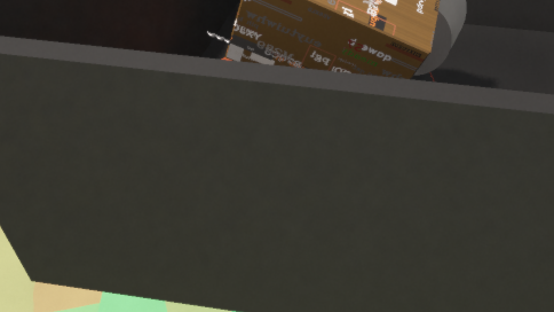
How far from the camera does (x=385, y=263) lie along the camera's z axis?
0.971 feet

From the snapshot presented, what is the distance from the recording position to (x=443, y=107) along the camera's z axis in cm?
22.5

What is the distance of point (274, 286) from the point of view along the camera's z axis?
33.2 cm

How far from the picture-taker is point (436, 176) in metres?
0.25

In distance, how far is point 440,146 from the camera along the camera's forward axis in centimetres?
23.8

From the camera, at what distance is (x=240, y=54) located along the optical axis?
322 mm
